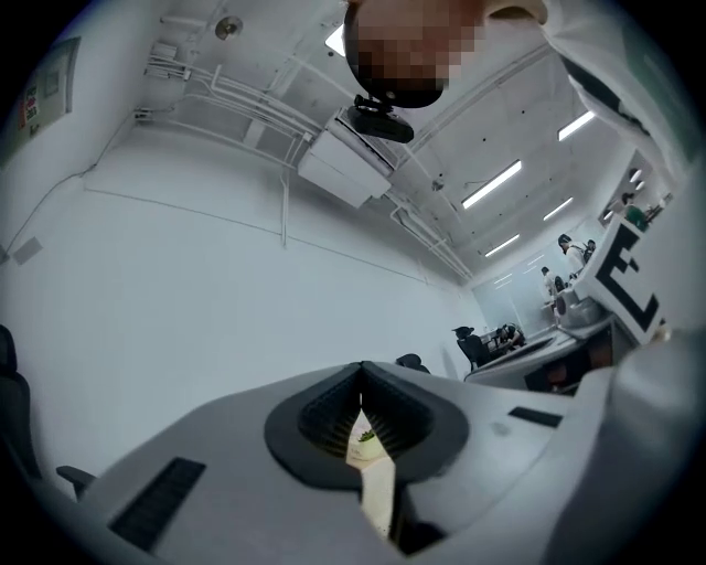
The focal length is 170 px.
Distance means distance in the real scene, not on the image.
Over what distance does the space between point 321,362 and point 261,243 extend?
0.912 meters

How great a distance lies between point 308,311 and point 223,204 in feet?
3.402

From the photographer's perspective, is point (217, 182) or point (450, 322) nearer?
point (217, 182)

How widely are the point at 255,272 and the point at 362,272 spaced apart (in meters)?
1.054

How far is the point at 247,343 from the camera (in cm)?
74.3

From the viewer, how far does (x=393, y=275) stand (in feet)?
7.132

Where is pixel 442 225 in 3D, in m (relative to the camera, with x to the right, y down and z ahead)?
(2.299, -1.497, 3.918)

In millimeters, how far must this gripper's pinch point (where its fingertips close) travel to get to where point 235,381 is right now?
862

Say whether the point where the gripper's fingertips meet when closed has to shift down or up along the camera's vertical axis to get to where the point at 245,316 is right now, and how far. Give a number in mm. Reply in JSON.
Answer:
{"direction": "down", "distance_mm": 127}

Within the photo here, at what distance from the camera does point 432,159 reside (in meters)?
2.294

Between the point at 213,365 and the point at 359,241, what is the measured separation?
183.5cm

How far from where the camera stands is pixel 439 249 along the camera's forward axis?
10.612 feet

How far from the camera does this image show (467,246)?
4.944 meters

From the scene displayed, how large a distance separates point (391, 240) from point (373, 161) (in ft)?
4.547

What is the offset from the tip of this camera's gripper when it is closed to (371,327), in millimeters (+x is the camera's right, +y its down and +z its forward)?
(138, 333, 1311)

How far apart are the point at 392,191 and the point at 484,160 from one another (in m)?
2.332

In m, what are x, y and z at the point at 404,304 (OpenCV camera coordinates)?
(0.615, 0.260, 2.000)

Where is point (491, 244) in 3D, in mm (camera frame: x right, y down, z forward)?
(4567, -1292, 4574)

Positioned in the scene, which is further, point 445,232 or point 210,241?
point 445,232

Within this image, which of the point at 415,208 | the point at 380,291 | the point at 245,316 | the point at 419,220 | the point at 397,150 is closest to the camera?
the point at 245,316

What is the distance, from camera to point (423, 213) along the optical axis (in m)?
3.317

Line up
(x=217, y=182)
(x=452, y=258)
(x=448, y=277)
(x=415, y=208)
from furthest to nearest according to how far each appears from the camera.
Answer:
1. (x=448, y=277)
2. (x=452, y=258)
3. (x=415, y=208)
4. (x=217, y=182)

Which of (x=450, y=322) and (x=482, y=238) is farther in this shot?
(x=482, y=238)

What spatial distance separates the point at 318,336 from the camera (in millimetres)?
1045

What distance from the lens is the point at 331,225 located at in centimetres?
179.3

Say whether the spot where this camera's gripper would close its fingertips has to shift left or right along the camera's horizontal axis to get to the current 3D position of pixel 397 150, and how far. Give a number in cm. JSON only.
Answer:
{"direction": "right", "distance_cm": 60.4}

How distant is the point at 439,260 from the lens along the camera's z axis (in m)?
4.473
